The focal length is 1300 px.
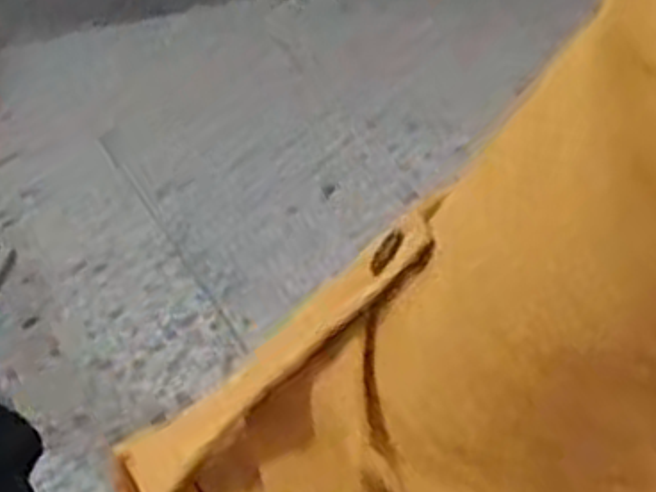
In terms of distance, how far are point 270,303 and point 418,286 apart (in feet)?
4.248

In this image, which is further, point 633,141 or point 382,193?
point 382,193

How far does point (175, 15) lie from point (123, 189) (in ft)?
2.472

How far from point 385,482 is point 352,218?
1.452 meters

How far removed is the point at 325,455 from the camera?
34.5cm

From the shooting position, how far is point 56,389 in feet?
4.614

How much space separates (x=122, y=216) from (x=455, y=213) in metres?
1.385

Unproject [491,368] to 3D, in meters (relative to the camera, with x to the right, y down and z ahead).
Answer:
(0.037, 0.028, 0.306)

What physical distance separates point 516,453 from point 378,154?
1.545 m

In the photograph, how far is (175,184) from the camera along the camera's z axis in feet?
5.776

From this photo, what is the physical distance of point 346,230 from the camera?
1755mm

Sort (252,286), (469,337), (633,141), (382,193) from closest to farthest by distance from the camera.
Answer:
(633,141) < (469,337) < (252,286) < (382,193)

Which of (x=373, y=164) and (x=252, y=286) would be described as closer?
(x=252, y=286)

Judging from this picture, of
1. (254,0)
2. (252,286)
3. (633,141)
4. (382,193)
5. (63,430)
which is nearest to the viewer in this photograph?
(633,141)

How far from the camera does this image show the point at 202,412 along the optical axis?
1.170ft

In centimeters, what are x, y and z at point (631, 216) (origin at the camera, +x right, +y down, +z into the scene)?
(6.2, -0.6, 27.8)

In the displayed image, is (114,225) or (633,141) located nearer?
(633,141)

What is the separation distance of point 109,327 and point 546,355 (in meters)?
1.236

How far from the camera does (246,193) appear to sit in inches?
69.81

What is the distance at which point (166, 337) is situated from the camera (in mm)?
1487

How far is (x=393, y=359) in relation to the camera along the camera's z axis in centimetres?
32.3

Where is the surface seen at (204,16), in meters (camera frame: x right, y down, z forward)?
(-0.224, -0.416, 2.336)

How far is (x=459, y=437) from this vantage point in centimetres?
31.4
